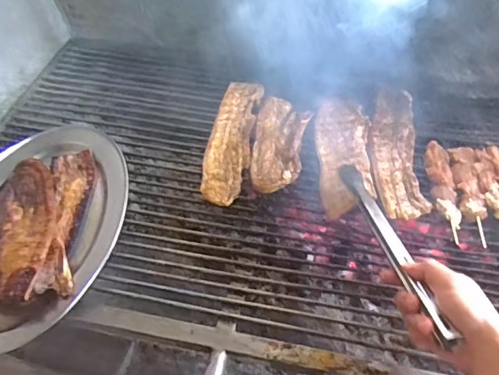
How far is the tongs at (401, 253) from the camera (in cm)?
60.3
